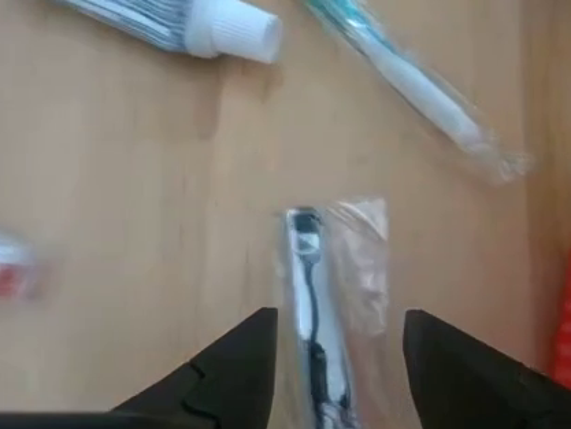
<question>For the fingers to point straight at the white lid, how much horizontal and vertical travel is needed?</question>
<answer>Roughly 3.1 cm to the left and 7.2 cm up.</answer>
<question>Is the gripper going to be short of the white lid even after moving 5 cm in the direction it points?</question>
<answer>Yes</answer>
